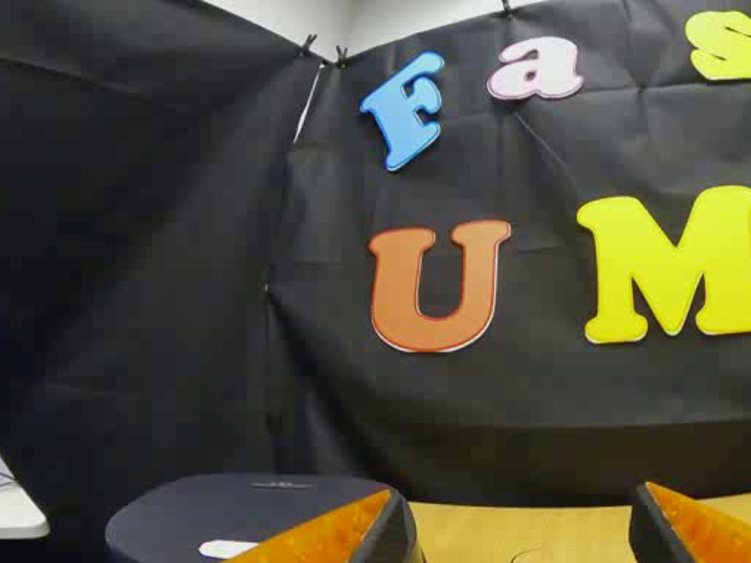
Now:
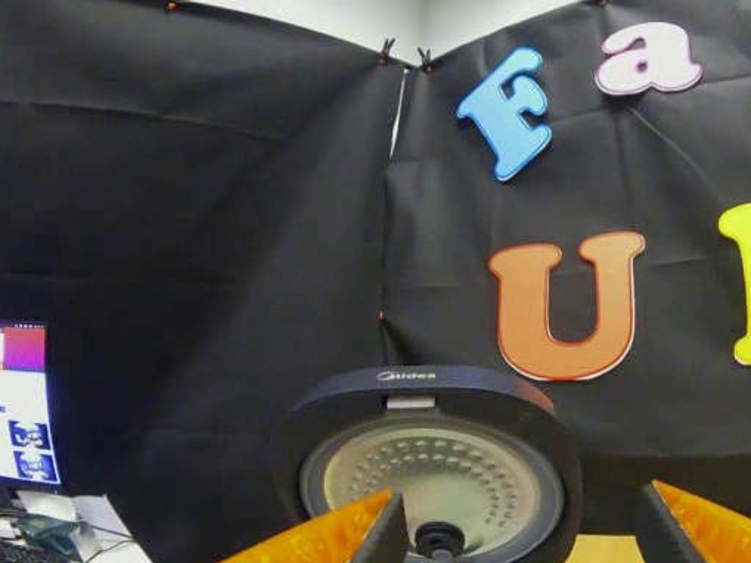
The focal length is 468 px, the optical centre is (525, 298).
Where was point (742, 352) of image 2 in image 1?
[593, 332]
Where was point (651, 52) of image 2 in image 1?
[541, 63]
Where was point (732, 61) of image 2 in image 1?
[613, 74]
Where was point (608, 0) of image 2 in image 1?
[515, 14]
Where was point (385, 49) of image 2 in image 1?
[307, 44]
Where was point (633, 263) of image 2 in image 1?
[499, 248]
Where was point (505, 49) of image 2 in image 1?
[413, 52]
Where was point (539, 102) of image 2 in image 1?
[434, 102]
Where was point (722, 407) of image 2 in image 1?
[574, 382]
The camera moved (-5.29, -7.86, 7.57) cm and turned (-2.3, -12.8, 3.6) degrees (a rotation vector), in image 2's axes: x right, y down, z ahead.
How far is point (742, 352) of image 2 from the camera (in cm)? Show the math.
Same point in image 1: (593, 332)
Lens distortion: too large to triangulate
Estimated depth ≈ 68.1 cm
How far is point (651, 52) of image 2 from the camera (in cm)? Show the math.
Same point in image 1: (541, 63)
Lens distortion: too large to triangulate
Estimated depth ≈ 83.9 cm
